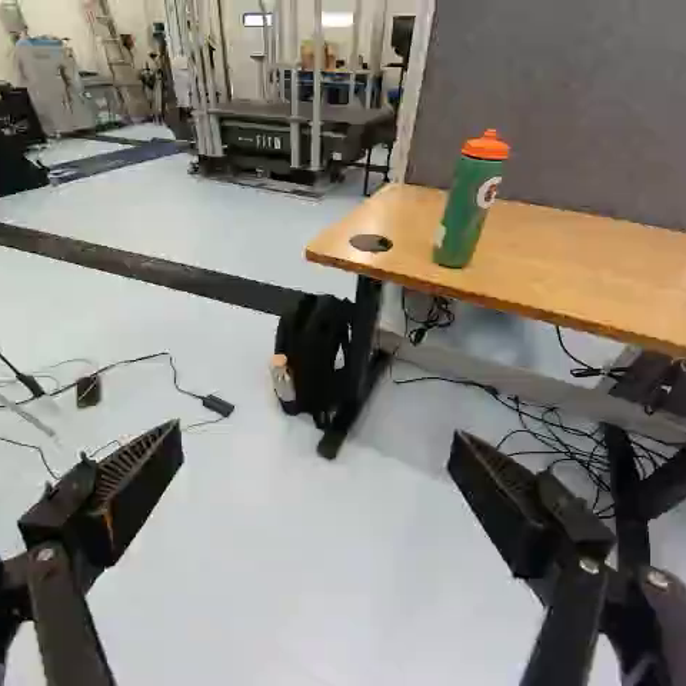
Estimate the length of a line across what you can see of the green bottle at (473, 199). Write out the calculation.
Physical size ≈ 6.9 cm
Opposite edges: (451, 193), (490, 205)
Size in pixels = √((490 − 451)² + (205 − 193)²) = 41 px
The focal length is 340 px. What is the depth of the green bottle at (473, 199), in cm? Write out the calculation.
Depth = focal length × physical size ÷ size in pixels = 340 × 6.9 ÷ 41 = 57.2 cm
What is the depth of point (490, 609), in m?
0.807
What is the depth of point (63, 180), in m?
3.343
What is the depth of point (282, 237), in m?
2.394
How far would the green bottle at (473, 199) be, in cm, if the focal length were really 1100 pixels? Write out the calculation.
Depth = focal length × physical size ÷ size in pixels = 1100 × 6.9 ÷ 41 = 185.1 cm
